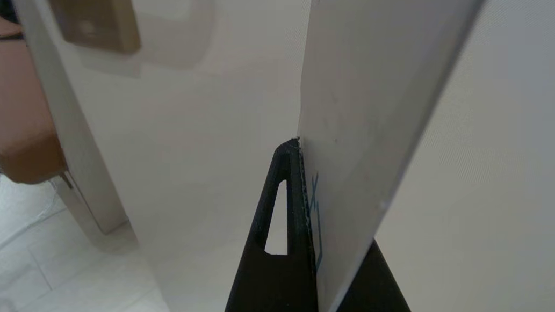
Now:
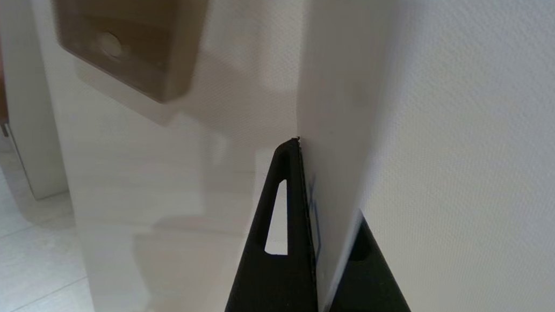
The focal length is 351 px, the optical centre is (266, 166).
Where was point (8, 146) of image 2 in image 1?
[75, 198]
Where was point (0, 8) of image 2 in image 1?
[42, 78]
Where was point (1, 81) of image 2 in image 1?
[55, 137]
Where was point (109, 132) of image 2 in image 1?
[108, 94]
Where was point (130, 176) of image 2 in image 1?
[130, 123]
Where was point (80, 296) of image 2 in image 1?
[156, 302]
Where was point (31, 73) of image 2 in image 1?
[74, 124]
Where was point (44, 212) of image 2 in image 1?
[113, 242]
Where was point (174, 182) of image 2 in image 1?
[156, 115]
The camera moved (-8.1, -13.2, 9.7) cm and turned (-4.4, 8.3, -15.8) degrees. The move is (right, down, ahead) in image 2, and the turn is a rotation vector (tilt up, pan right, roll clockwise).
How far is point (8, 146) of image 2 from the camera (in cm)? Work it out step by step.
Match in image 1: (75, 198)
Lens distortion: small
With the camera's turn undone = (75, 198) rotated by (4.4, -8.3, 15.8) degrees = (5, 107)
Disparity in y = 107 - 146 = -39 px
Pixels from centre = 107 - 166 = -59 px
Depth = (focal length * move down - pixels from centre * move ahead) / disparity = (351 * (-13.2) - (-59) * 9.7) / (-39) = (-4633.2 - (-572.3)) / (-39) = -4060.9 / (-39) = 104.1 cm
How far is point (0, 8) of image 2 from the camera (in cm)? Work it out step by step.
Match in image 1: (42, 78)
Lens distortion: small
With the camera's turn undone = (42, 78) rotated by (4.4, -8.3, 15.8) degrees = (-3, -37)
Disparity in y = -37 - 8 = -45 px
Pixels from centre = -37 - 166 = -203 px
Depth = (focal length * move down - pixels from centre * move ahead) / disparity = (351 * (-13.2) - (-203) * 9.7) / (-45) = (-4633.2 - (-1969.1)) / (-45) = -2664.1 / (-45) = 59.2 cm
